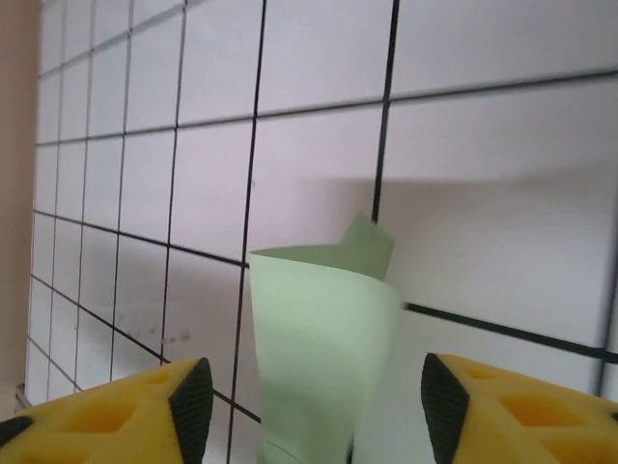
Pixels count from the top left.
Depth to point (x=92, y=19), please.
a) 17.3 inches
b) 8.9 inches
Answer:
a)
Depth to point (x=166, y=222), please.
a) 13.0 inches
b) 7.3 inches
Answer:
a)
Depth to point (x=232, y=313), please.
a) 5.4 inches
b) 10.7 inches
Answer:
b)
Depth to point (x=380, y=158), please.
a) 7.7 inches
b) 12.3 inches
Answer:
a)
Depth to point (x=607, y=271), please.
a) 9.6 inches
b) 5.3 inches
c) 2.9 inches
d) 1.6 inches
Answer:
b)
